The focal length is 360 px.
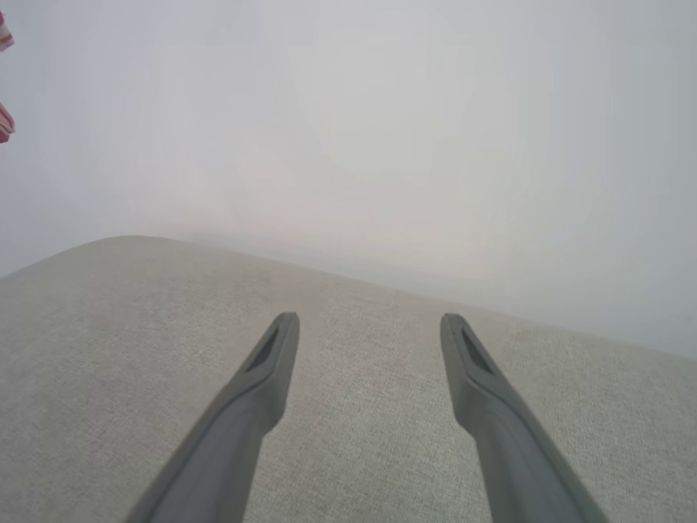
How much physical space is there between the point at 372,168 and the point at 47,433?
1.398 feet

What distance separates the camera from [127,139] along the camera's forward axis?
67.8 centimetres

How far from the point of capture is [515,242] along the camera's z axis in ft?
1.506

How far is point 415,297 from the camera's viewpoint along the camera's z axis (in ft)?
1.266

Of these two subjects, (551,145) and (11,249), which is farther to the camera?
(11,249)

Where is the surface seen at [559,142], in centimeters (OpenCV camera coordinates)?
(23.6, -13.3, 38.8)

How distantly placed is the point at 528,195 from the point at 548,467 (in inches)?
16.84

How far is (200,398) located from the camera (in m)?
0.266

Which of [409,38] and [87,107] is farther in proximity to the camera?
[87,107]

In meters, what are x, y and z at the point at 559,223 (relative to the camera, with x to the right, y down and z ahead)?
(0.259, -0.047, 0.426)

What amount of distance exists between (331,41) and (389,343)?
0.374 m

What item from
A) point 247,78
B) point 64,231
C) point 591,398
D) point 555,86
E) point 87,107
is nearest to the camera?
point 591,398

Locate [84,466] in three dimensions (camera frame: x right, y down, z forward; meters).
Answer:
(-0.167, 0.130, 0.228)

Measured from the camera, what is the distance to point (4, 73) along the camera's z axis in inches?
28.05

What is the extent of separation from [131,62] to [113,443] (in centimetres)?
60.3

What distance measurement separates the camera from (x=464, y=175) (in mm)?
449

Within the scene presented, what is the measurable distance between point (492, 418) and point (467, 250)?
1.460 feet

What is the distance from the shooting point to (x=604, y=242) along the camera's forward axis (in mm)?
414

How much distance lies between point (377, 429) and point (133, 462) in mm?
156

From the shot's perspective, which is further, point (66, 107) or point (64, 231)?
point (64, 231)

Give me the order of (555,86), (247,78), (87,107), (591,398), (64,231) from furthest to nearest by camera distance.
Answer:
(64,231) > (87,107) > (247,78) > (555,86) > (591,398)

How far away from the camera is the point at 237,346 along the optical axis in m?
0.315

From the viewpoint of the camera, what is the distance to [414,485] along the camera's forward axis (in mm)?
205
